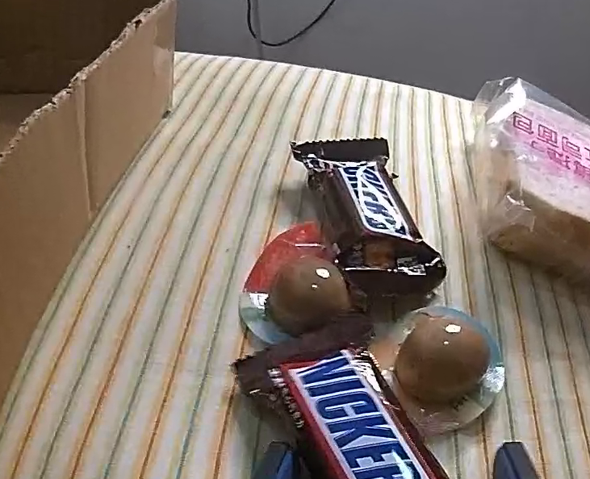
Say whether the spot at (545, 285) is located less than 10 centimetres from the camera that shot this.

no

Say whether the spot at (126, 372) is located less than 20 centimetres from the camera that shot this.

yes

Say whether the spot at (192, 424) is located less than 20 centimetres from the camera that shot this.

yes

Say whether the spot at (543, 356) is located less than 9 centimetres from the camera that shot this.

no

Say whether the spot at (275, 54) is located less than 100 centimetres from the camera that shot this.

yes

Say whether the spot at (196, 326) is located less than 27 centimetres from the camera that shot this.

yes

